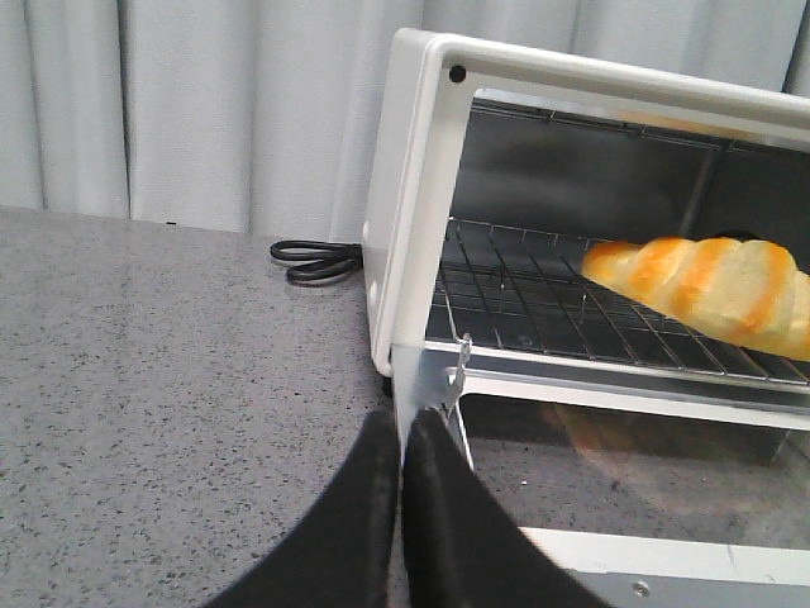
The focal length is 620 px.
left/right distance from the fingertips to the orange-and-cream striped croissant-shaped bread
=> 0.178 m right
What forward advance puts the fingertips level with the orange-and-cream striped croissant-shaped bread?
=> 0.205 m
